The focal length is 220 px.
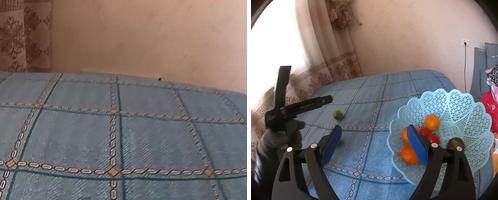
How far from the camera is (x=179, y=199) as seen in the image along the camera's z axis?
0.23 metres

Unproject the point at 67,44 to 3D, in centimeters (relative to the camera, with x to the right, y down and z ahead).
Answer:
(-28.3, -29.4, 109.1)

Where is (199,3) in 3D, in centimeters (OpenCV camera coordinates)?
(36.8, -50.1, 98.5)

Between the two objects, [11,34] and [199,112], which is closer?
[199,112]

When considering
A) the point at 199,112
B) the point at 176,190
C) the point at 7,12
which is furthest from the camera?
the point at 7,12

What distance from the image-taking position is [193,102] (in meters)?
0.44

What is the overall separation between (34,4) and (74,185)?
957mm

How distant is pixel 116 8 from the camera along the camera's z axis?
1012 millimetres

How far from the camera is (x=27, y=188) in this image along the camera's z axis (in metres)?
0.21

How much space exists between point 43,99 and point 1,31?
0.43 meters

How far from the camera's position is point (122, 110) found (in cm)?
37.3

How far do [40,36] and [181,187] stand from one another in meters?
1.00

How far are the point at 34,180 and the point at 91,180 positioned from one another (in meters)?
0.07

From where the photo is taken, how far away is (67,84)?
0.44 metres

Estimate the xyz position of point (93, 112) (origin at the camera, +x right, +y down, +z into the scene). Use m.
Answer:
(-0.049, 0.020, 0.355)

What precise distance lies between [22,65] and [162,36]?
67.6 cm

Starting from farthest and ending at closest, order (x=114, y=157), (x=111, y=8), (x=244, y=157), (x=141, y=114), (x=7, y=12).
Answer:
(x=111, y=8) > (x=7, y=12) > (x=141, y=114) > (x=244, y=157) > (x=114, y=157)

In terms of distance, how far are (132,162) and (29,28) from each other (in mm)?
938

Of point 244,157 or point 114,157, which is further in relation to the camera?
point 244,157

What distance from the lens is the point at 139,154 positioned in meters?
0.28

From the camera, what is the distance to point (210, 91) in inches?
19.81

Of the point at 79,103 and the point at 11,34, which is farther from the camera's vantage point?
the point at 11,34

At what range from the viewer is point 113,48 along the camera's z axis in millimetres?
1107
